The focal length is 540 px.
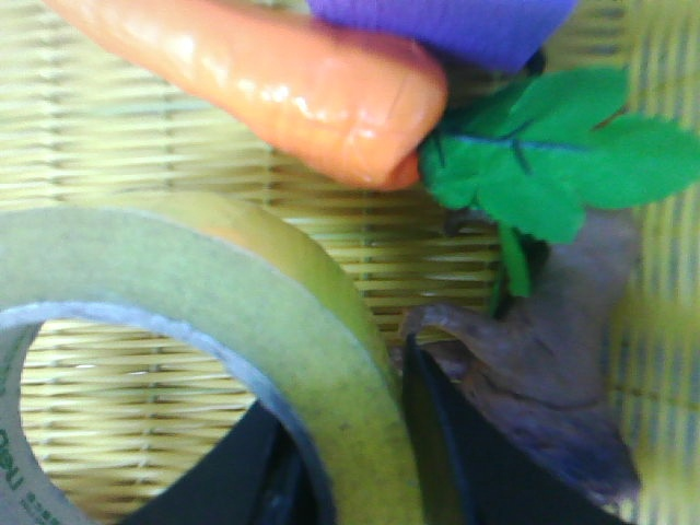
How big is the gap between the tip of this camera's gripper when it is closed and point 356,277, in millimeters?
64

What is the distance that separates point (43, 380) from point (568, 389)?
0.165 metres

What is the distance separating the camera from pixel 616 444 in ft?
0.473

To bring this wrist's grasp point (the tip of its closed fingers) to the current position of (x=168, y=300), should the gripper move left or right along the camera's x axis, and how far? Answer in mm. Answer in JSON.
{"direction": "left", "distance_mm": 28}

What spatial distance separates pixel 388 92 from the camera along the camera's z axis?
0.132 m

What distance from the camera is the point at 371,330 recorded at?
0.309 ft

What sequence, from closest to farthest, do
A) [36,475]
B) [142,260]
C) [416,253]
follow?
[142,260] < [36,475] < [416,253]

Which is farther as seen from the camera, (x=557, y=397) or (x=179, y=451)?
(x=179, y=451)

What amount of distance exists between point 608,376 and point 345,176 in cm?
10.0

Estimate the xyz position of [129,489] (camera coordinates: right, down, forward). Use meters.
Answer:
(-0.072, 0.079, 0.180)

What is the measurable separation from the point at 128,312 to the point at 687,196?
14.4 cm

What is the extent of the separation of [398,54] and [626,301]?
3.86 inches

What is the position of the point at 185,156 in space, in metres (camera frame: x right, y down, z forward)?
(-0.053, -0.031, 0.178)

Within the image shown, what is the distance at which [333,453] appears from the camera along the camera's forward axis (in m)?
0.083

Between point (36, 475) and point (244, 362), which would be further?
point (36, 475)

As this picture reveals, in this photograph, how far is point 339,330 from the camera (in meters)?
0.082

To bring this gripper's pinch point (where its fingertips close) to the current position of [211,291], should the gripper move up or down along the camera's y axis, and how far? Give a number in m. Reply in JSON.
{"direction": "up", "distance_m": 0.026}

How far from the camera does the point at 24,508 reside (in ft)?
0.395

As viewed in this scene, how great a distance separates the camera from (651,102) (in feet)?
0.510

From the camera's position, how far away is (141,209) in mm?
78

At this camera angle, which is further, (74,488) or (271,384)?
(74,488)

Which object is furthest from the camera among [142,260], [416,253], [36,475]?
[416,253]

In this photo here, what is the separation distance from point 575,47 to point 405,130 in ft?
0.233

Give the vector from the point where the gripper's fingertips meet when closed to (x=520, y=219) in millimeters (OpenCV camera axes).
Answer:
(38, -39, 12)

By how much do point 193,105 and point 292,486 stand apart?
0.134m

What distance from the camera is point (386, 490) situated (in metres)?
0.086

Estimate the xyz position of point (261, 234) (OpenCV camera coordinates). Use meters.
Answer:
(-0.014, -0.003, 0.090)
